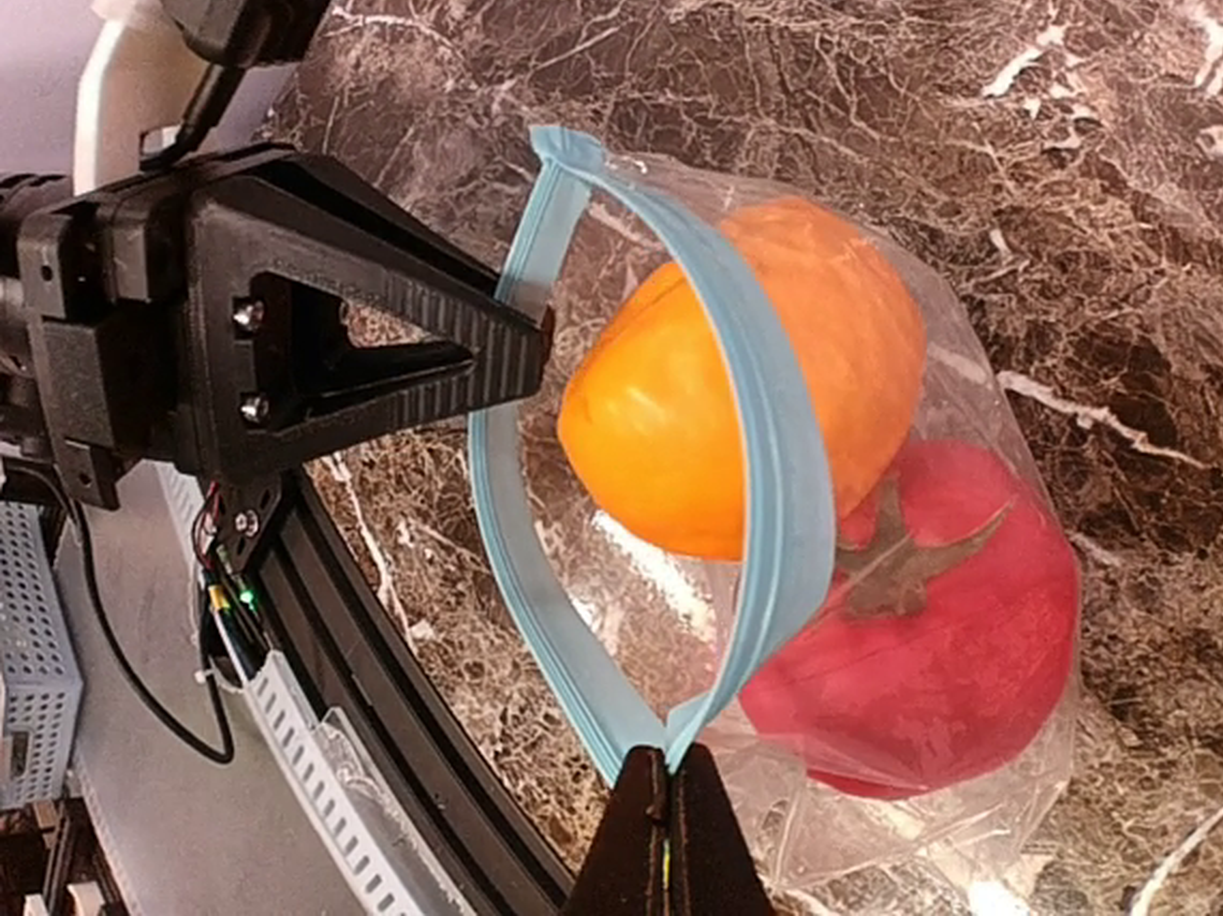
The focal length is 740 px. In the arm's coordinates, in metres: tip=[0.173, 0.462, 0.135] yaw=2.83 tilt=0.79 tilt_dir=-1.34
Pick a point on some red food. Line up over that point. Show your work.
Red food: at (897, 706)
Going straight down, the gripper lands at: (866, 658)
Error right in the picture ≈ 0.021 m
Error up in the picture ≈ -0.001 m
Picture right, in the arm's axes = (cos(yaw), sin(yaw)) = (cos(2.83), sin(2.83)) = (-0.952, 0.307)
Picture up, in the arm's axes = (-sin(yaw), cos(yaw)) = (-0.307, -0.952)
Move = error right × picture right + error up × picture up = 0.021 × (-0.952, 0.307) + (-0.001) × (-0.307, -0.952) = (-0.020, 0.007) m
Target = tip + move = (0.173, 0.462) + (-0.020, 0.007) = (0.153, 0.469) m
Distance to move = √((-0.020)² + 0.007²) = 0.021 m
Lined up to begin with (within 0.02 m)? 0.021 ≥ 0.02, so no
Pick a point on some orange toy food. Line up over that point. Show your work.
Orange toy food: at (646, 421)
Going straight down, the gripper lands at: (866, 658)
Error right in the picture ≈ -0.009 m
Error up in the picture ≈ 0.053 m
Picture right, in the arm's axes = (cos(yaw), sin(yaw)) = (cos(2.83), sin(2.83)) = (-0.952, 0.307)
Picture up, in the arm's axes = (-sin(yaw), cos(yaw)) = (-0.307, -0.952)
Move = error right × picture right + error up × picture up = -0.009 × (-0.952, 0.307) + 0.053 × (-0.307, -0.952) = (-0.008, -0.053) m
Target = tip + move = (0.173, 0.462) + (-0.008, -0.053) = (0.165, 0.409) m
Distance to move = √((-0.008)² + (-0.053)²) = 0.054 m
Lined up to begin with (within 0.02 m)? 0.054 ≥ 0.02, so no
